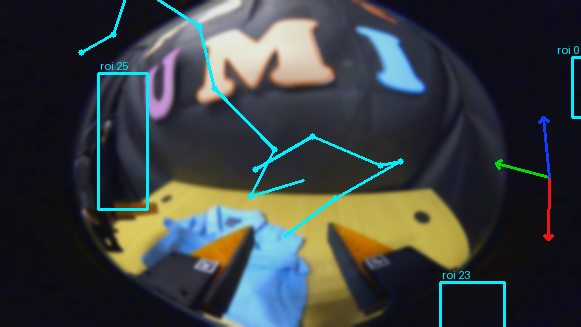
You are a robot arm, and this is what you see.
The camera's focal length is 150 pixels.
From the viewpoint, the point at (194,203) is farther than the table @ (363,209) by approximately 0.06 metres.
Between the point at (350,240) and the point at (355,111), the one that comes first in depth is the point at (350,240).
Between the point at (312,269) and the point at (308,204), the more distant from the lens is the point at (308,204).
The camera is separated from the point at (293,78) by 0.29 metres.
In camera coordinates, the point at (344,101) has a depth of 0.30 metres.
